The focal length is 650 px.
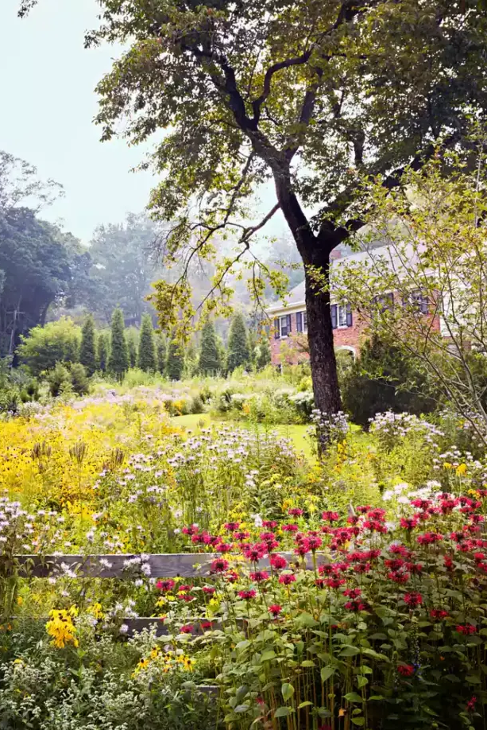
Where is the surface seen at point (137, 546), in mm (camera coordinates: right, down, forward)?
(-824, 1417, 5050)

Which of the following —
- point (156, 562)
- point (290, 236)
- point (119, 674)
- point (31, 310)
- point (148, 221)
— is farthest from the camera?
point (290, 236)

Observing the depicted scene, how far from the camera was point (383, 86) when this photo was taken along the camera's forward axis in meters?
9.26

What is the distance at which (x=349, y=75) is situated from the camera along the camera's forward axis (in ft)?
30.7

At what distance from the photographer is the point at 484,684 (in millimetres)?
2624

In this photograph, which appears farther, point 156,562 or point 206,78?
point 206,78

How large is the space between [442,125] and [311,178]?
1906 mm

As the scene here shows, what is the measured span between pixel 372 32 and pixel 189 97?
2663 mm

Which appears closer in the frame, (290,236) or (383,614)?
(383,614)

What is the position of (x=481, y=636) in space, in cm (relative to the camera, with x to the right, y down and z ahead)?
(99, 112, 265)

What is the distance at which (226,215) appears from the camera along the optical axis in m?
10.5

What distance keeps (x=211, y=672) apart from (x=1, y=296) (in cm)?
3048

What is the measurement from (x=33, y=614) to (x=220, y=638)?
1.30 m

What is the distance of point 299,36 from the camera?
9.42 m

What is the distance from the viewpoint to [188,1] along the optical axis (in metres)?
8.77

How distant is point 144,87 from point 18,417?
609cm

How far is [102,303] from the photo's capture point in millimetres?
36811

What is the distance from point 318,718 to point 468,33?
28.2 ft

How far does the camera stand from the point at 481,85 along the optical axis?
8398 mm

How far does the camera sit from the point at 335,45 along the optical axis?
27.6ft

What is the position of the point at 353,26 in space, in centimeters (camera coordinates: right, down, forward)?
(135, -416, 809)

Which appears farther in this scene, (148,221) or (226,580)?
(148,221)

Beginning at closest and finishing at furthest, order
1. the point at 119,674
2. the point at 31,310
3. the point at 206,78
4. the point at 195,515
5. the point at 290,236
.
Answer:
the point at 119,674 → the point at 195,515 → the point at 206,78 → the point at 31,310 → the point at 290,236
